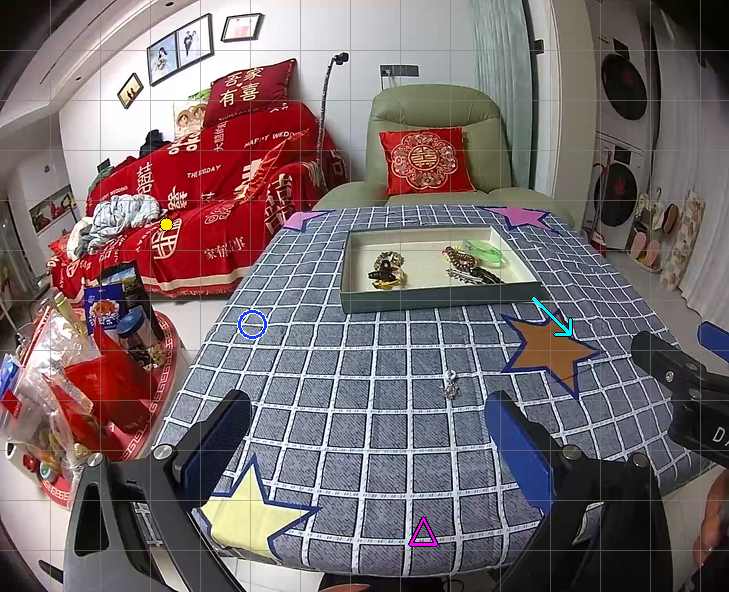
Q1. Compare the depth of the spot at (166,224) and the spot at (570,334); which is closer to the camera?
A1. the spot at (570,334)

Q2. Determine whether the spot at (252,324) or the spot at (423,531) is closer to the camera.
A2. the spot at (423,531)

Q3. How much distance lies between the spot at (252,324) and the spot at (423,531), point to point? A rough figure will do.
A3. 338 millimeters

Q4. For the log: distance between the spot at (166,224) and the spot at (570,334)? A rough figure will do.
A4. 1830 millimeters

